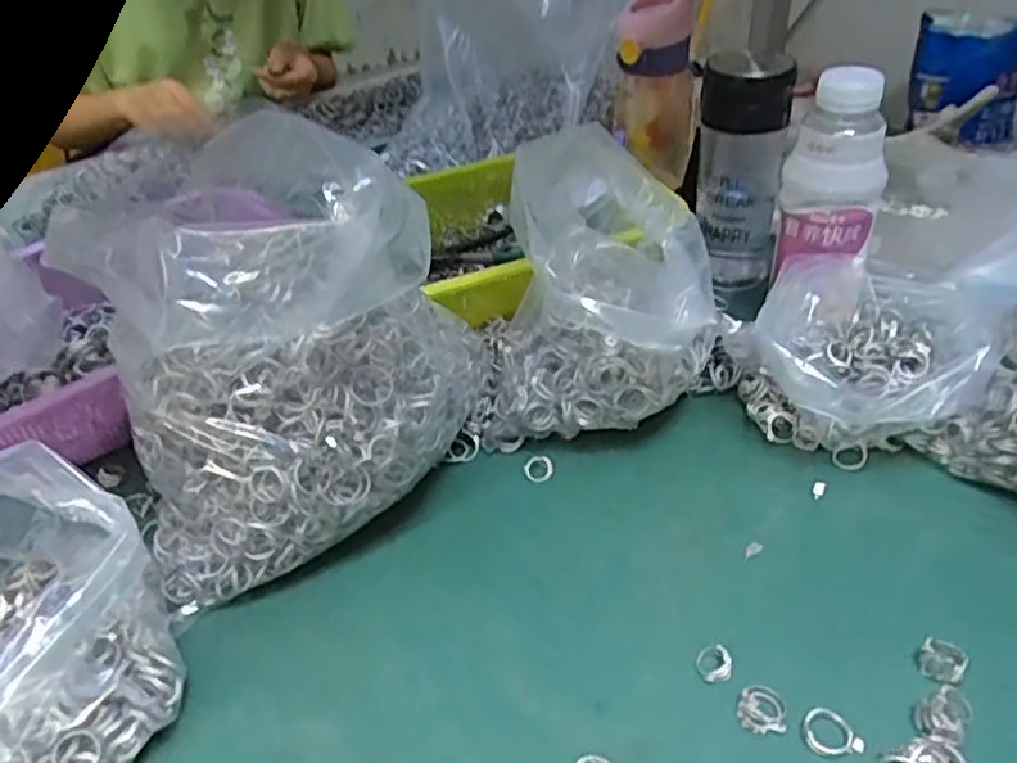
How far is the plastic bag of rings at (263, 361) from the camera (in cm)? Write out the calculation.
Endpoints: (152, 167), (314, 559)
Real size ≈ 23.9 cm
Size in the image = √((314 − 152)² + (559 − 167)²) = 424 px
Focal length ≈ 810 px
Depth = focal length × real size / size in the image = 810 × 23.9 / 424 = 45.7 cm
